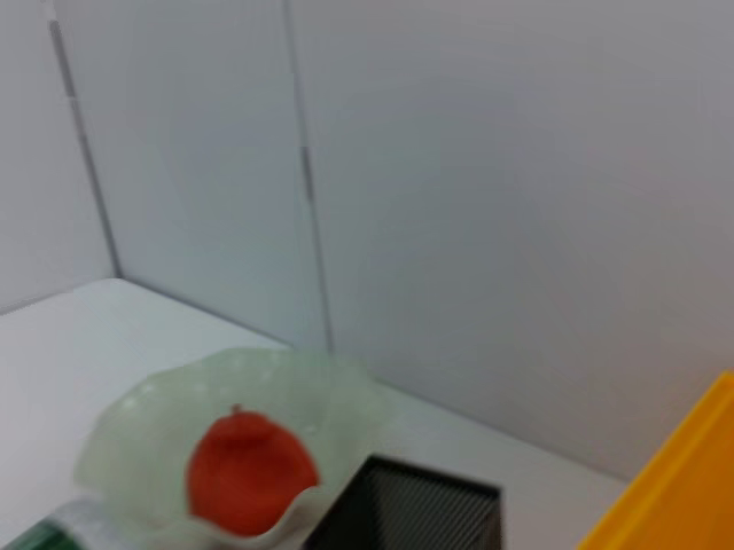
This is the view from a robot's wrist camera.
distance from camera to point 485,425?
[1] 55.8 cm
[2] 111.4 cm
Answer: 1
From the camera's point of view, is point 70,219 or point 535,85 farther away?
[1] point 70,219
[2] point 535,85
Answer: 1
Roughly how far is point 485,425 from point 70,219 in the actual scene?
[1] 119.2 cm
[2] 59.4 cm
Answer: 2
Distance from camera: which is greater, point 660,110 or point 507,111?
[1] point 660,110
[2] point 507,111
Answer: 2
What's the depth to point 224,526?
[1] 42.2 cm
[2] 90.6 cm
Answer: 1
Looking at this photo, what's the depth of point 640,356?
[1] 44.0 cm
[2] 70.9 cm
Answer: 1
